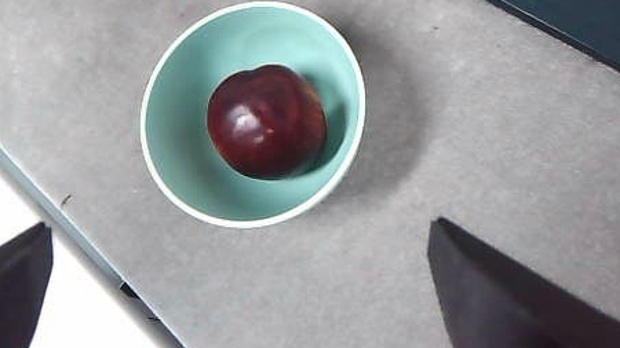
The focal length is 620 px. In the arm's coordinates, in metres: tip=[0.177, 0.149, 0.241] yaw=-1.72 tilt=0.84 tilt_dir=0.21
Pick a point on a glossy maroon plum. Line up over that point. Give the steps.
Glossy maroon plum: at (265, 117)
Going straight down, the gripper lands at: (397, 312)
Gap right in the picture ≈ -0.046 m
Gap up in the picture ≈ 0.086 m
Picture right, in the arm's axes = (cos(yaw), sin(yaw)) = (cos(-1.72), sin(-1.72)) = (-0.149, -0.989)
Picture up, in the arm's axes = (-sin(yaw), cos(yaw)) = (0.989, -0.149)
Move = gap right * picture right + gap up * picture up = -0.046 * (-0.149, -0.989) + 0.086 * (0.989, -0.149) = (0.092, 0.033) m
Goal = tip + move = (0.177, 0.149) + (0.092, 0.033) = (0.269, 0.182) m
Distance to move = sqrt(0.092^2 + 0.033^2) = 0.098 m
Already lined up (within 0.02 m)? 0.098 >= 0.02, so no
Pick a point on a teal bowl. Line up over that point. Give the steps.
Teal bowl: at (244, 37)
Going straight down, the gripper lands at: (397, 312)
Gap right in the picture ≈ -0.068 m
Gap up in the picture ≈ 0.147 m
Picture right, in the arm's axes = (cos(yaw), sin(yaw)) = (cos(-1.72), sin(-1.72)) = (-0.149, -0.989)
Picture up, in the arm's axes = (-sin(yaw), cos(yaw)) = (0.989, -0.149)
Move = gap right * picture right + gap up * picture up = -0.068 * (-0.149, -0.989) + 0.147 * (0.989, -0.149) = (0.156, 0.045) m
Goal = tip + move = (0.177, 0.149) + (0.156, 0.045) = (0.333, 0.194) m
Distance to move = sqrt(0.156^2 + 0.045^2) = 0.162 m
Already lined up (within 0.02 m)? 0.162 >= 0.02, so no
